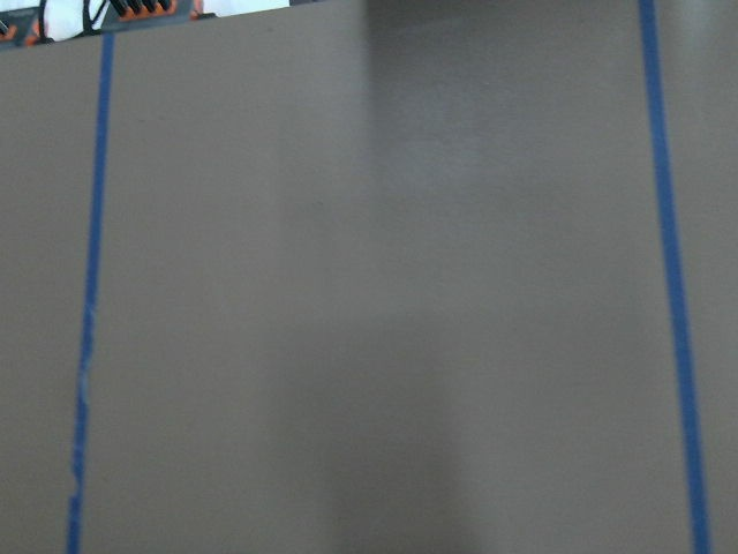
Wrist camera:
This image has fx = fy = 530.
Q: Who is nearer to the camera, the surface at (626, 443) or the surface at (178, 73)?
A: The surface at (626, 443), by the look of it.
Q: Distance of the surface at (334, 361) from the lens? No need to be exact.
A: The camera is 36cm from the surface at (334, 361).
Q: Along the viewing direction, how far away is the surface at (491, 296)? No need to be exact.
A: Close to 35cm.
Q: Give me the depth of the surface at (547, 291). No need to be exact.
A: About 35cm.
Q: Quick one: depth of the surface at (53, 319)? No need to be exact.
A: Maybe 39cm.
